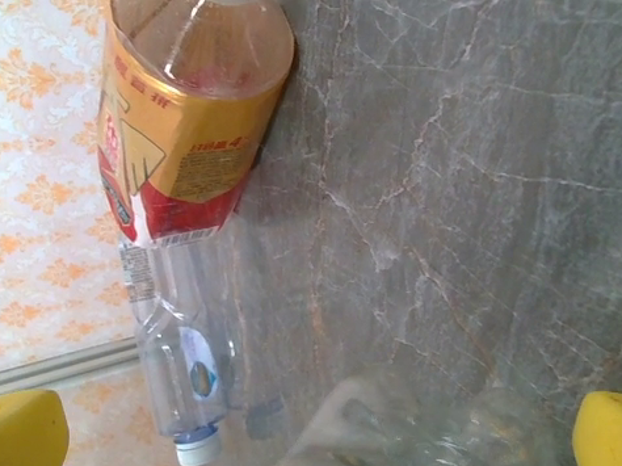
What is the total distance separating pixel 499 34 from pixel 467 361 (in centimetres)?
8.4

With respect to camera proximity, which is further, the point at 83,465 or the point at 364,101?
the point at 83,465

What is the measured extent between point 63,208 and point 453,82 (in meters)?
0.548

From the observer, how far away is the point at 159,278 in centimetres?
36.8

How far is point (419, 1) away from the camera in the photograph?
0.424 feet

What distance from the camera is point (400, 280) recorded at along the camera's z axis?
0.160m

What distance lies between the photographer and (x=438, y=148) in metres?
0.133

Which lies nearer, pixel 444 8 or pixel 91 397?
pixel 444 8

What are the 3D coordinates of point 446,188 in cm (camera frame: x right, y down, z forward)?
(3.6, -1.2, 13.3)

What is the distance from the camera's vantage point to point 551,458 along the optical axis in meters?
0.118

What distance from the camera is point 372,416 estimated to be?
0.614ft

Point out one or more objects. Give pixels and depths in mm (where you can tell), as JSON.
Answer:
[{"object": "gold bottle", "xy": [189, 108], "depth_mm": 171}, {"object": "clear bottle", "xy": [176, 364]}]

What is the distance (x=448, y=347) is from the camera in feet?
0.478

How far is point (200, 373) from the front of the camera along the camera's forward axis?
397 mm

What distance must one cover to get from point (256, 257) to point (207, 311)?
138 millimetres

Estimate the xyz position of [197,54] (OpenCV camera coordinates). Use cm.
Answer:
(-3.6, -5.7, 16.3)

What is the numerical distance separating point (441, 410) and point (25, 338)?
72.3 centimetres
